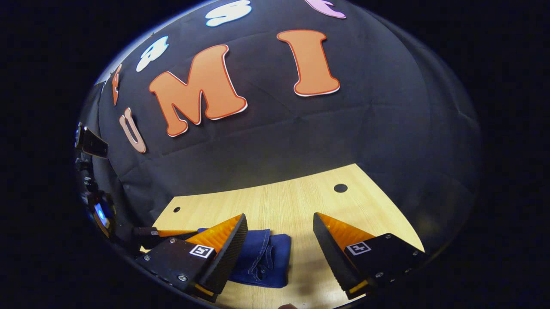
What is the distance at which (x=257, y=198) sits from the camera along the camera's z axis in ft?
1.812

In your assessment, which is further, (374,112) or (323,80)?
(374,112)

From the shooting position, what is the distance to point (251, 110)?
0.406m

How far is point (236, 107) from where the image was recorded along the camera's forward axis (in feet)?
1.297

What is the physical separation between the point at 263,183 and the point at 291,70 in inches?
20.96

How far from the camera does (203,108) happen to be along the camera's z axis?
38.4 cm

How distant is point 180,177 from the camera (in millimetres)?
573

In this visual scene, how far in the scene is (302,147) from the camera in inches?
20.01

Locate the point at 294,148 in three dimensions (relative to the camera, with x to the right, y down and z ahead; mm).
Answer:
(72, -40, 510)

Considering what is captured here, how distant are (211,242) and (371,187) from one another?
0.532 metres

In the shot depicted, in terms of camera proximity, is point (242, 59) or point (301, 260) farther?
point (242, 59)

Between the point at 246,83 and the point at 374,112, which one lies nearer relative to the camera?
the point at 246,83

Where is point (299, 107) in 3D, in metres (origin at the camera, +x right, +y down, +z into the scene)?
(0.075, -0.183, 0.411)

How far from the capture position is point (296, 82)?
357 mm

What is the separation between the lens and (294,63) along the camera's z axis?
12.51 inches

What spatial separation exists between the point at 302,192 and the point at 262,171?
0.636 ft

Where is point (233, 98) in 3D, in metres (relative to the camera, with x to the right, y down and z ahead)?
(-0.129, -0.211, 0.375)

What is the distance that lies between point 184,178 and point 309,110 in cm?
66.0

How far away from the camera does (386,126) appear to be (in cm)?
45.1

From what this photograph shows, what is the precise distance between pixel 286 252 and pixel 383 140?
0.640 m

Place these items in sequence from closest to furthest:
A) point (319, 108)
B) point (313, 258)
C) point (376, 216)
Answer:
point (313, 258), point (376, 216), point (319, 108)

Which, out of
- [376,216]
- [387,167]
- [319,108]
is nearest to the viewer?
[376,216]

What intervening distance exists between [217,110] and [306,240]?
51.8cm
